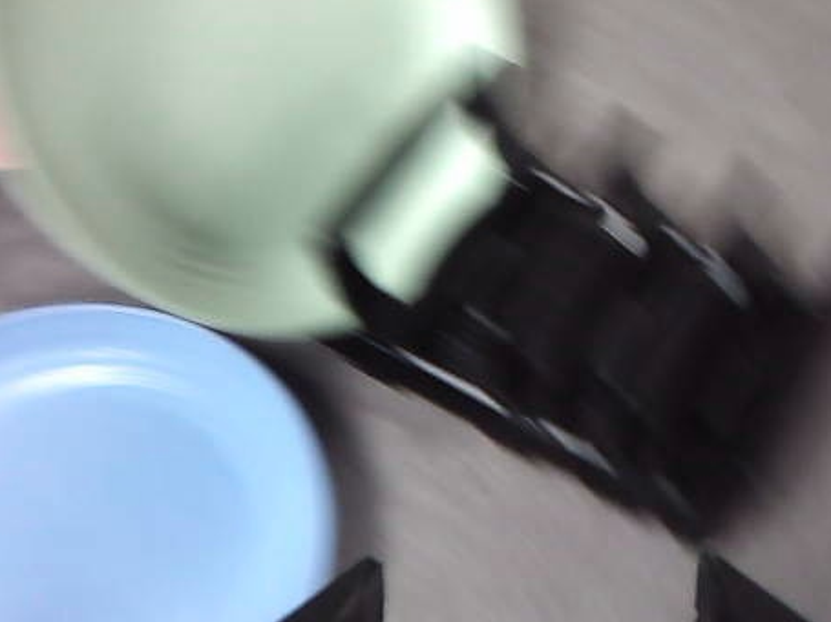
In the image, to move the blue plate at pixel x=137, y=502 to the green plate at pixel x=201, y=101, is the direction down or up? Return JSON.
=> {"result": "up"}
Gripper stays still; the green plate at pixel x=201, y=101 moves. Left or right in the image to align? Return JSON.
=> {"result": "right"}
which way from the blue plate at pixel x=137, y=502 is the gripper in the image, left or right? Return JSON.
=> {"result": "right"}
